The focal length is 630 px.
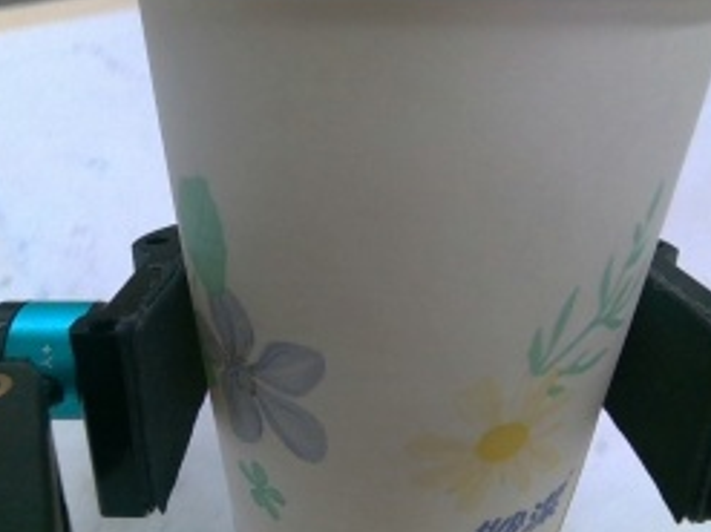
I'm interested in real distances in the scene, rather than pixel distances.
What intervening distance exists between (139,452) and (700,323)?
0.070 metres

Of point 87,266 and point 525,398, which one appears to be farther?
point 87,266

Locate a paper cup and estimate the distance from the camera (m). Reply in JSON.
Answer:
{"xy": [436, 274], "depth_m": 0.062}

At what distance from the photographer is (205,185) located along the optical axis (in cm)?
6.7

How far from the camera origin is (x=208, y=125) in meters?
0.062

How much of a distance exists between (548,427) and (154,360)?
49 mm

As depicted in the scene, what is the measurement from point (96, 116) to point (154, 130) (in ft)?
0.079

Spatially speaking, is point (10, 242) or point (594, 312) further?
point (10, 242)

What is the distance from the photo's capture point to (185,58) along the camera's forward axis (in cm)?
6.0

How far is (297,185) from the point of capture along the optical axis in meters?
0.060

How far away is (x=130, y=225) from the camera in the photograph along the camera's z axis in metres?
0.193

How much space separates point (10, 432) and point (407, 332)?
0.131ft

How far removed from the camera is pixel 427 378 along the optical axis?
0.068 m

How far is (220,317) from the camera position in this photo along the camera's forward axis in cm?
7.6

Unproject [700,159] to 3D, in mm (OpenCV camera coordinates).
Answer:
(140, -43, 255)

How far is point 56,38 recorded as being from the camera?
0.274m

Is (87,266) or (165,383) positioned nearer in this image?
(165,383)

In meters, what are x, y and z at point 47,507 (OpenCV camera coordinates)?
(-0.025, 0.020, 0.051)
